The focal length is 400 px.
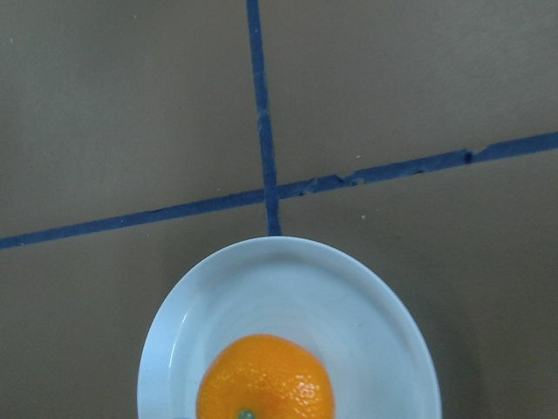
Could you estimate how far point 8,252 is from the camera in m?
0.359

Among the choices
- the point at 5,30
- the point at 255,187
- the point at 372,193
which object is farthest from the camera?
the point at 5,30

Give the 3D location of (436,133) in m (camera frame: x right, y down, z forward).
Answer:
(0.098, -0.047, 0.253)

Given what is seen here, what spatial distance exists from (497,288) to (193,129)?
9.27 inches

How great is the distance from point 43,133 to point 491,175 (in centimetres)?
37.2

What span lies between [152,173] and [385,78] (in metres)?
0.190

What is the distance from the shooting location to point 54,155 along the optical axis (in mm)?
361

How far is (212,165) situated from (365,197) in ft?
0.386

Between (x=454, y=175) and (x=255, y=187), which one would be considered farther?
(x=255, y=187)

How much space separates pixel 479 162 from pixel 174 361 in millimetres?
237

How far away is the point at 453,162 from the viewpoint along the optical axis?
0.246 metres

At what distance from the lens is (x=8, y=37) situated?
417 millimetres

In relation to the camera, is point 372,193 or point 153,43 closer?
point 372,193

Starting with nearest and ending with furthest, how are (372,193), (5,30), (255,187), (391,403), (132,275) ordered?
(391,403)
(372,193)
(255,187)
(132,275)
(5,30)

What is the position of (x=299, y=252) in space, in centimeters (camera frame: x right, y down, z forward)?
(1.2, 2.8, 25.4)

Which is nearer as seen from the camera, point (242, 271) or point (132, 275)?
point (242, 271)

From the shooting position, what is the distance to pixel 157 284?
30.1 cm

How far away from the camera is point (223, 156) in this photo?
0.991 feet

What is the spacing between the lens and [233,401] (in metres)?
0.210

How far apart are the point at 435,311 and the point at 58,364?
0.285m

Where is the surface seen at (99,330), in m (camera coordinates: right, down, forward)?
(-0.139, 0.094, 0.311)

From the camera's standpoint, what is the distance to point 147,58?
13.60 inches

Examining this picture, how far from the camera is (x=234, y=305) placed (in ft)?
0.896
